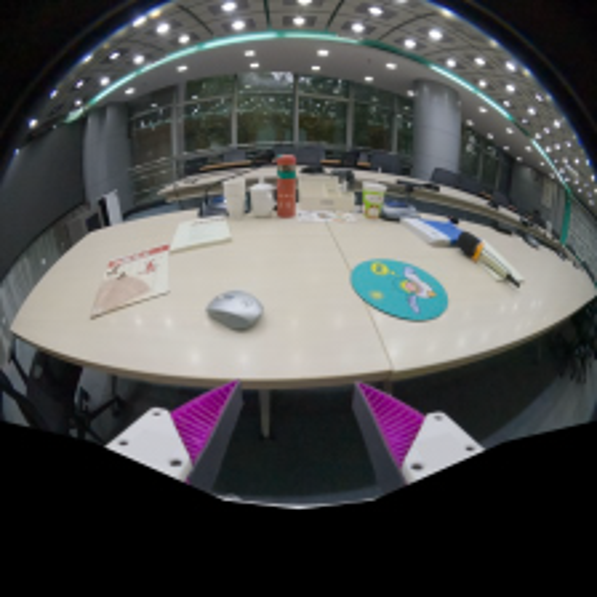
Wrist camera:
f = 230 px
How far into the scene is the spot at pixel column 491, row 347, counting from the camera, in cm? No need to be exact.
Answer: It's about 31 cm away.
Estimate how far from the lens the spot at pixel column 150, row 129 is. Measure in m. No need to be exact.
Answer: Roughly 3.24 m.
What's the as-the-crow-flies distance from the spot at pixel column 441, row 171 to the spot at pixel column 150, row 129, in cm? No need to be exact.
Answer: ~595 cm
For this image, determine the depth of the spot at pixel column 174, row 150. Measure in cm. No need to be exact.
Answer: Around 374 cm.
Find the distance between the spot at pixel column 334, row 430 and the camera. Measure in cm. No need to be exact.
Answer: That's 93 cm.
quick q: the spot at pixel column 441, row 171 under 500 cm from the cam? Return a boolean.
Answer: True
